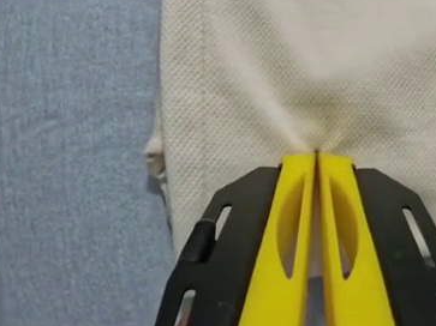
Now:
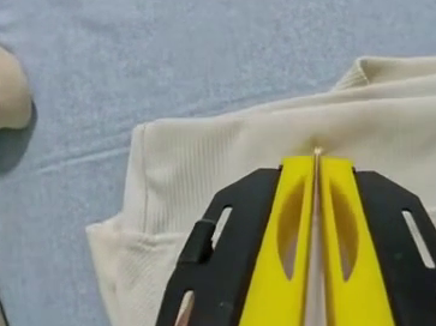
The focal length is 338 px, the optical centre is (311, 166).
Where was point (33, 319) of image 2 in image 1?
out of view
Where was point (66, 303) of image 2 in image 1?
out of view
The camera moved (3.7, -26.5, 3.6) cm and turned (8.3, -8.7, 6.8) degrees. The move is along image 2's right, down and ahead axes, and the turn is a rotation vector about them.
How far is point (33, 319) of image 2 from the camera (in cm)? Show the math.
In image 1: out of view, so can't triangulate
Depth by eye ~ 19.0 cm
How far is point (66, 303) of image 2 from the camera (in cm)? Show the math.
In image 1: out of view, so can't triangulate
Depth by eye ~ 19.4 cm
